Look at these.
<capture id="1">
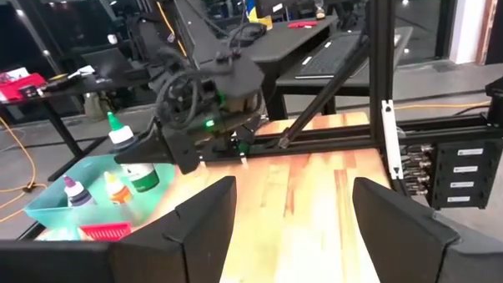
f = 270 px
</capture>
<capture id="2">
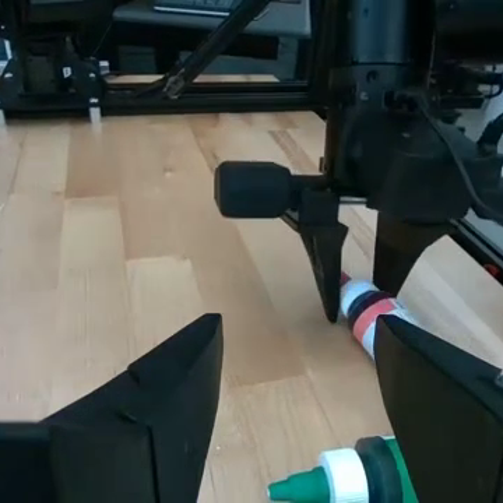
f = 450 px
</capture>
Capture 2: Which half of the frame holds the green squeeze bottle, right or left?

right

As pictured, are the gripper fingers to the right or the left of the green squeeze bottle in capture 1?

right

